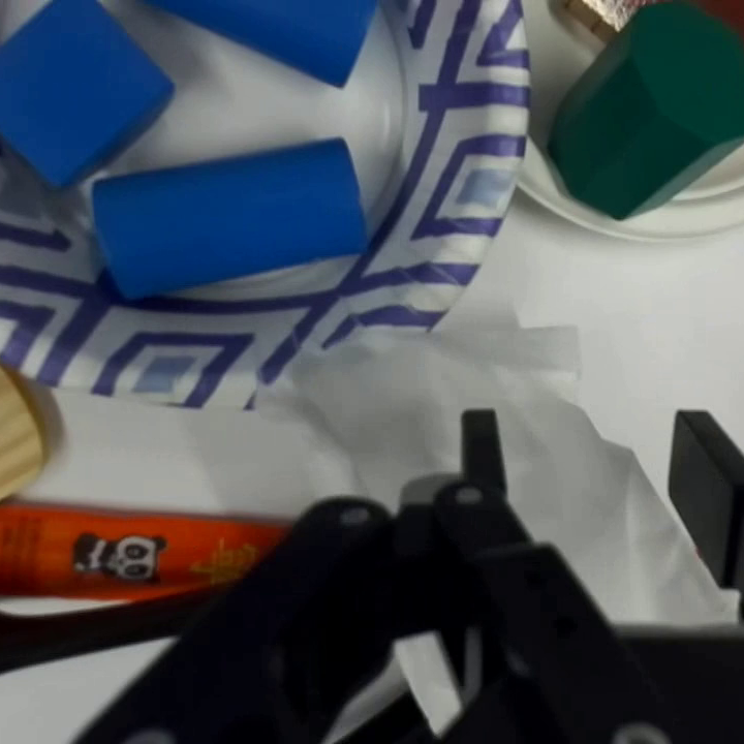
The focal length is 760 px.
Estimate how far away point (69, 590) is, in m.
0.211
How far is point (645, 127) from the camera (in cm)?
17.8
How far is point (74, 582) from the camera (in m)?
0.210
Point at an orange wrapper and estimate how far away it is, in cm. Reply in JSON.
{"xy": [75, 554], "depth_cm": 21.0}
